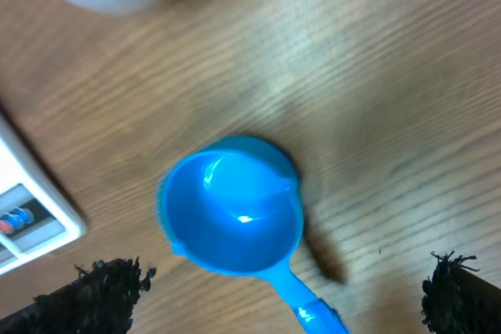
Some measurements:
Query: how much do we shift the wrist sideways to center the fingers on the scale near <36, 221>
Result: Should be 21.5 cm left.
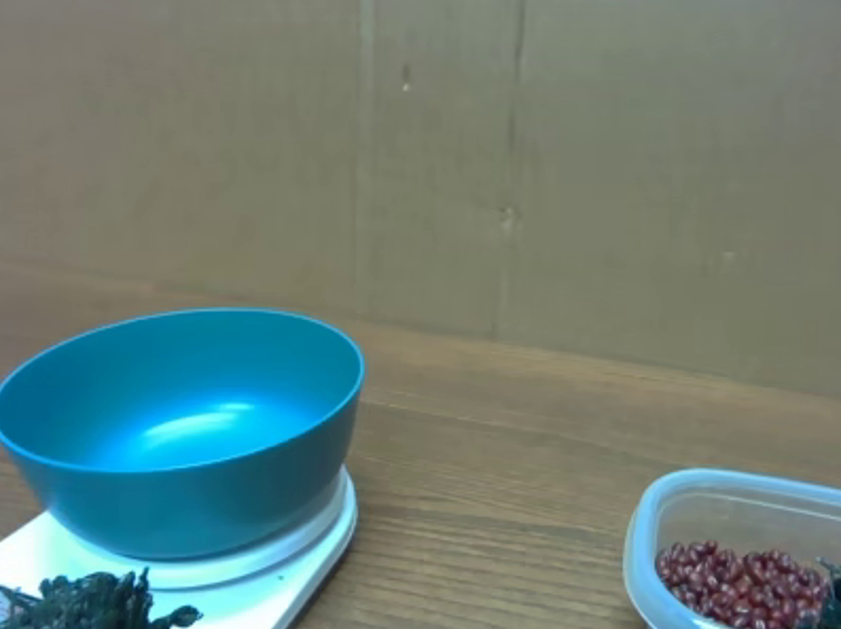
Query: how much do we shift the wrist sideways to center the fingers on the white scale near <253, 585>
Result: Should be 11.0 cm left.
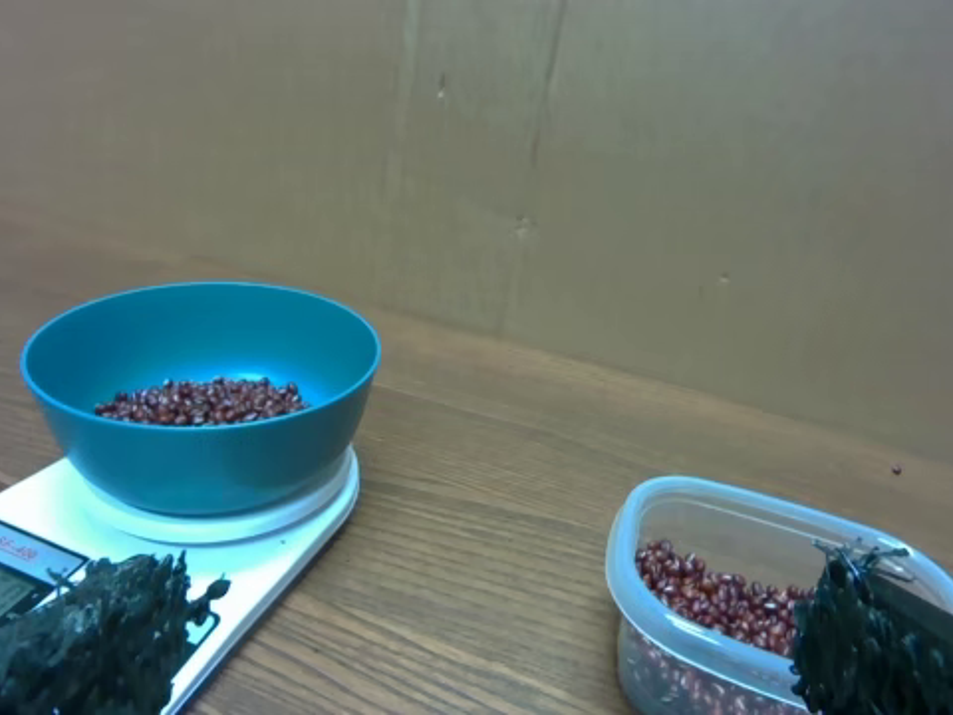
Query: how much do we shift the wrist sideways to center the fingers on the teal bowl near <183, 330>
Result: Should be 19.8 cm left.
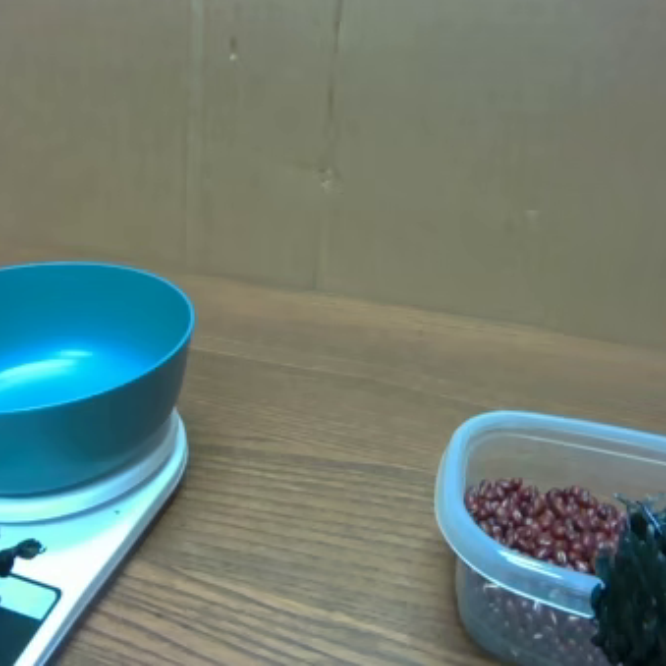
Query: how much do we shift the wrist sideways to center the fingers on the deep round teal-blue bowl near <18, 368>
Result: Should be 18.4 cm left.
